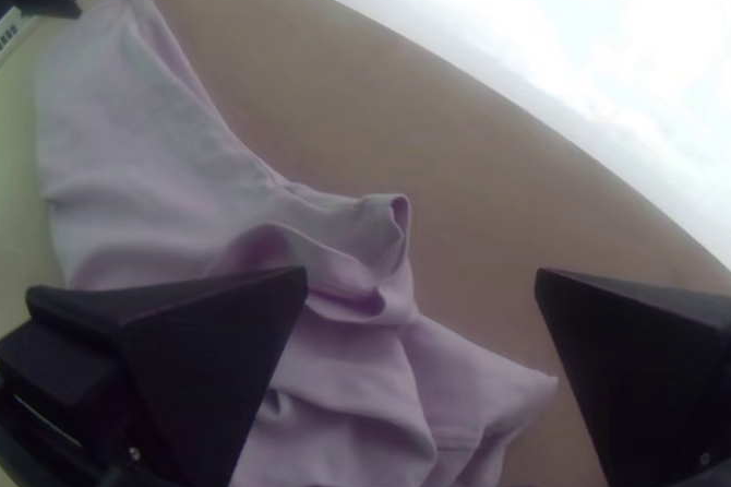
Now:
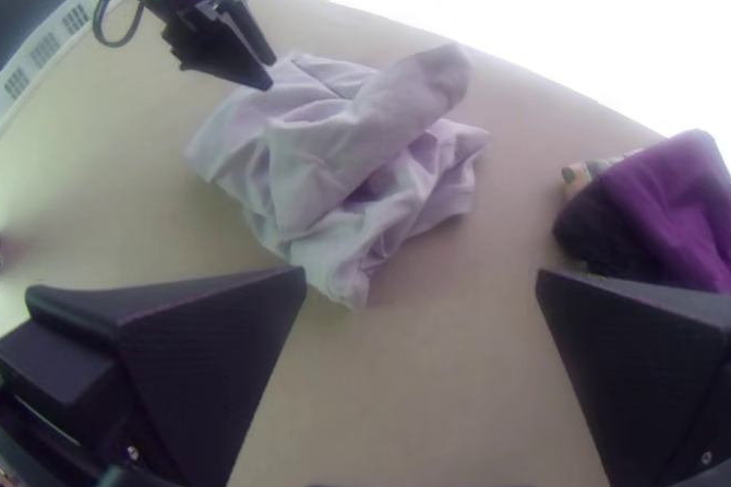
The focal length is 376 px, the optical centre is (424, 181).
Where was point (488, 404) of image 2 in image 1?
out of view
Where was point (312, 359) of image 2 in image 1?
out of view
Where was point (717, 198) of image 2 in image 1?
out of view
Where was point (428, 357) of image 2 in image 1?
out of view
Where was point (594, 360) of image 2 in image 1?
on the gripper
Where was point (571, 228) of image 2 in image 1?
out of view
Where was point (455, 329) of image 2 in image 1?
out of view
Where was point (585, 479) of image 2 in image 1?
out of view
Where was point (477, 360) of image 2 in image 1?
out of view
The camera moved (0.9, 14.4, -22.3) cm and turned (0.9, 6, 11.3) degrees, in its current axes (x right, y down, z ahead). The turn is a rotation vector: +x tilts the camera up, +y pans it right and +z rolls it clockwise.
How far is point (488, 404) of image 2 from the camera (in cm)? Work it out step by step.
In image 1: out of view, so can't triangulate
Depth: about 28.0 cm
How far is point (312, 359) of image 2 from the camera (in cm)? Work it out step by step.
In image 1: out of view, so can't triangulate
Depth: about 28.9 cm
